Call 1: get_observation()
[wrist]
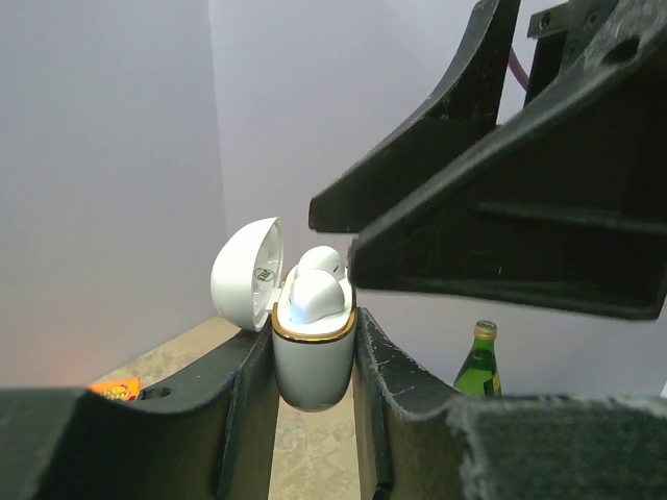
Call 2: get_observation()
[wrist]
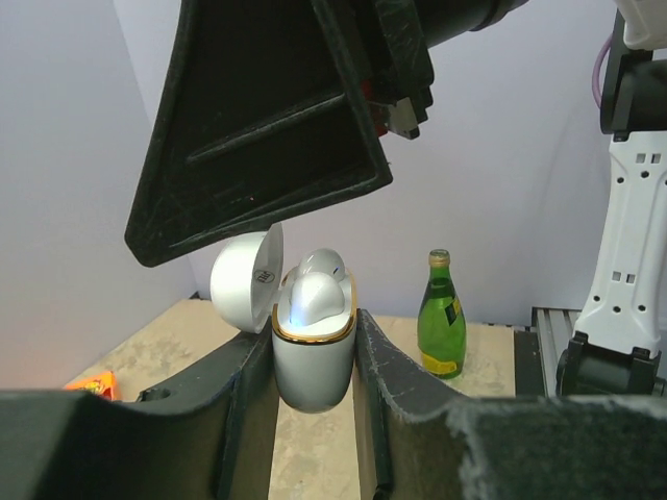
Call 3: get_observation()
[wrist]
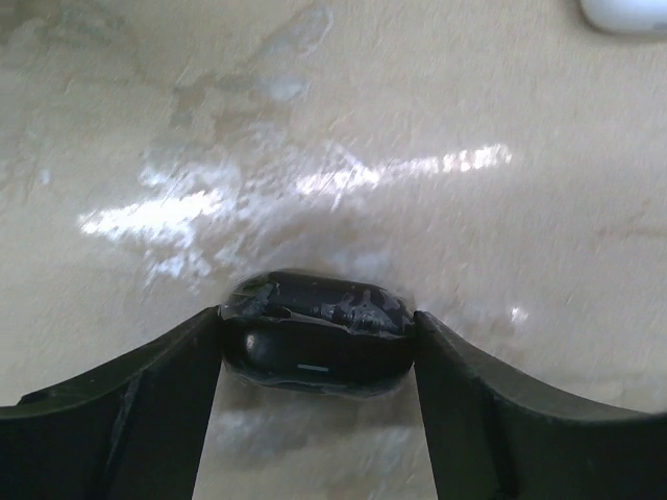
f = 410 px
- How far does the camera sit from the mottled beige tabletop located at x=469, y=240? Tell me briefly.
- About 15 cm.
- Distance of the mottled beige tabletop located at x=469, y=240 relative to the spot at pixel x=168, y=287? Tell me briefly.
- 11 cm or so.
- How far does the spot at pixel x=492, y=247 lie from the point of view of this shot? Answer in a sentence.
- The camera is 15 cm from the spot at pixel x=492, y=247.
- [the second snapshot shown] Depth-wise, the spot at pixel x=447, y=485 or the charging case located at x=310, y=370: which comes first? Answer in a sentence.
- The spot at pixel x=447, y=485 is closer.
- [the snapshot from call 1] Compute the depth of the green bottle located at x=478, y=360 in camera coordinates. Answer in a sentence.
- That's 53 cm.
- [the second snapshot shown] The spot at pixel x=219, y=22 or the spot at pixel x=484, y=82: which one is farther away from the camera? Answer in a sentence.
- It would be the spot at pixel x=484, y=82.
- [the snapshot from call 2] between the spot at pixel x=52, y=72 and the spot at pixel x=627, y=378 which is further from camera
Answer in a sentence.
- That's the spot at pixel x=52, y=72.
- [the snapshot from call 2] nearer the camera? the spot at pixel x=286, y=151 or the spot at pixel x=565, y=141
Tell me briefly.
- Should be the spot at pixel x=286, y=151.
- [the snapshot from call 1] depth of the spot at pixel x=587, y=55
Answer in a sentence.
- It's roughly 10 cm from the lens.
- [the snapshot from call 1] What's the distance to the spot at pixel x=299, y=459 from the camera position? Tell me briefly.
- Estimated at 54 cm.
